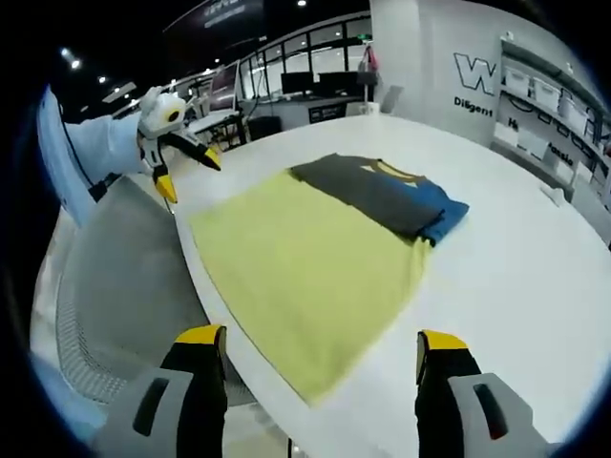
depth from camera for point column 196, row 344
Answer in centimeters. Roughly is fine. 8
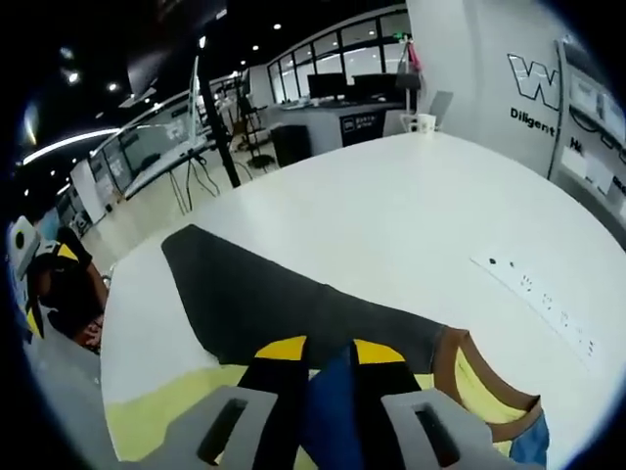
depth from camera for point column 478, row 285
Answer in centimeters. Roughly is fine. 18
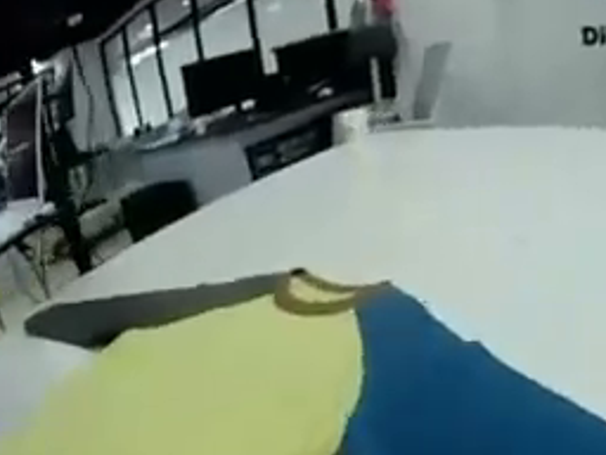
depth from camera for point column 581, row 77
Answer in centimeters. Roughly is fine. 229
